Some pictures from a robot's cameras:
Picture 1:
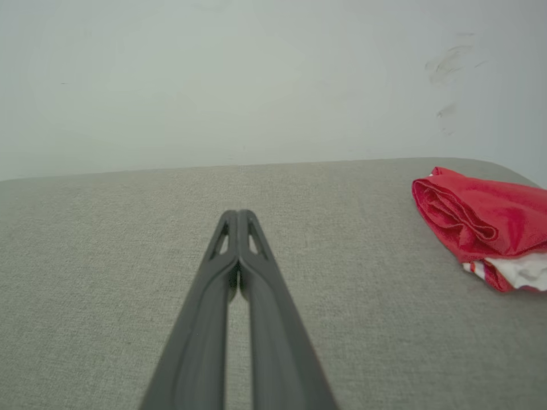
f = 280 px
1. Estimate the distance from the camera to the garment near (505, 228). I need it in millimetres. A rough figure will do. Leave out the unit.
249
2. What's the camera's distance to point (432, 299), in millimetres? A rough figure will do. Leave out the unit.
234
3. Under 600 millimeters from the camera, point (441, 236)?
yes
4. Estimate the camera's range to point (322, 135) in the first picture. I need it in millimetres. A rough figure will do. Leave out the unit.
652
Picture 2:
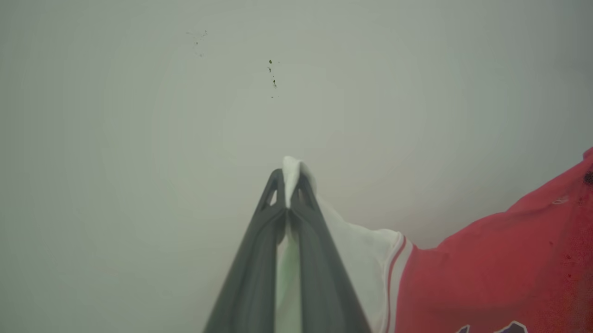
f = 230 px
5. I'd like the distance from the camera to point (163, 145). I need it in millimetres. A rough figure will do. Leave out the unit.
290
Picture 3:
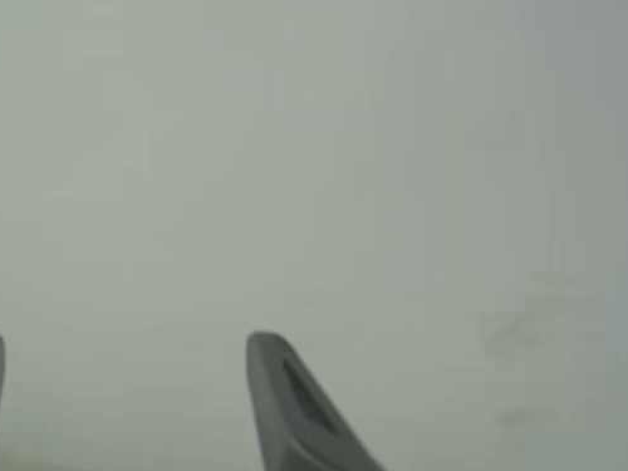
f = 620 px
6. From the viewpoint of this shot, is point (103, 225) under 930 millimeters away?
yes
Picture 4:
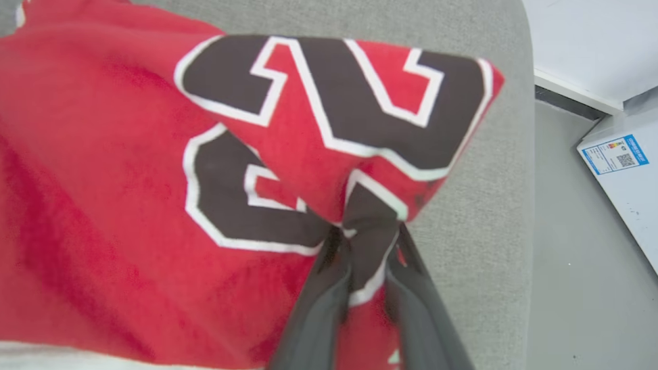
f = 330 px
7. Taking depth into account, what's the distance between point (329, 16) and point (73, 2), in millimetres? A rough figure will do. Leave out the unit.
123
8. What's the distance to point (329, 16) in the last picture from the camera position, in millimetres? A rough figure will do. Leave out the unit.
202
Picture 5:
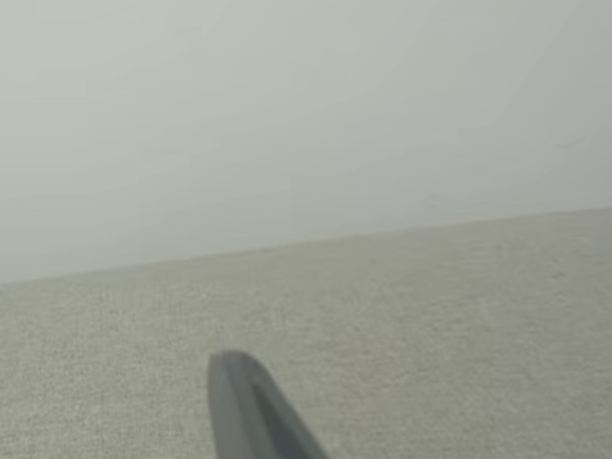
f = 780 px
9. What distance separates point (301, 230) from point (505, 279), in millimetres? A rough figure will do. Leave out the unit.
304
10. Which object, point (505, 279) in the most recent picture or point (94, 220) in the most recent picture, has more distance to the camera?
point (94, 220) in the most recent picture
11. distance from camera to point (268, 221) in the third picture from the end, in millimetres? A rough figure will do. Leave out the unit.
615
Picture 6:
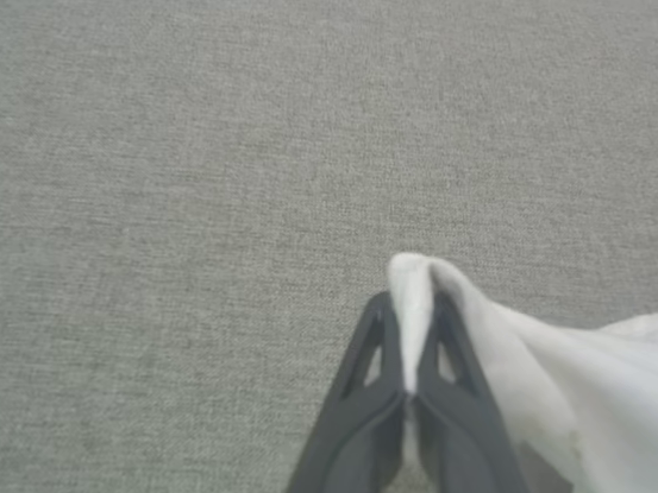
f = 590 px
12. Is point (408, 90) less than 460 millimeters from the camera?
yes
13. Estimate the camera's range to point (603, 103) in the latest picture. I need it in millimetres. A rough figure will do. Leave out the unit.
252
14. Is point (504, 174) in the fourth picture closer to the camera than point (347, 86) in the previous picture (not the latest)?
yes
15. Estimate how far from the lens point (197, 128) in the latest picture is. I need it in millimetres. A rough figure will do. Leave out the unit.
228
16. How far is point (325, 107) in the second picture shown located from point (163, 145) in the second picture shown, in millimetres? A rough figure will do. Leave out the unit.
224
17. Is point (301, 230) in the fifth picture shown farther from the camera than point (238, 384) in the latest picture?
yes
